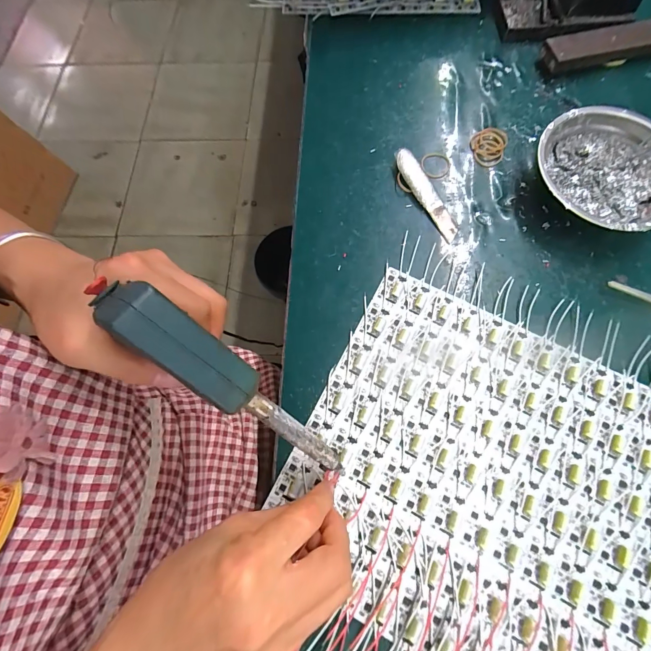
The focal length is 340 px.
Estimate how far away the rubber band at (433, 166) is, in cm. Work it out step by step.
Opposite edges: (420, 163), (451, 164)
Real size ≈ 3.1 cm
Apparent size = √((451 - 420)² + (164 - 163)²) = 31 px
Depth = focal length × real size / apparent size = 340 × 3.1 / 31 = 34.0 cm
